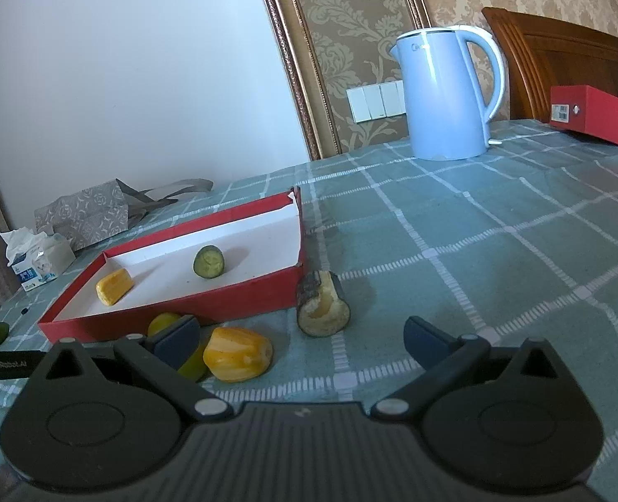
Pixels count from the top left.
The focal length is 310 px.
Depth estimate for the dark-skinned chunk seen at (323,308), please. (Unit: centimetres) Roughly 19 cm from the viewpoint.
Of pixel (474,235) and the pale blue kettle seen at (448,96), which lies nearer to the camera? Pixel (474,235), it seems.
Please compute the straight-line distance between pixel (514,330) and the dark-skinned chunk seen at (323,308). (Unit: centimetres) 12 cm or so.
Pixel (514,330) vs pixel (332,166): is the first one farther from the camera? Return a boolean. False
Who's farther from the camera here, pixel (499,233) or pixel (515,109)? That's pixel (515,109).
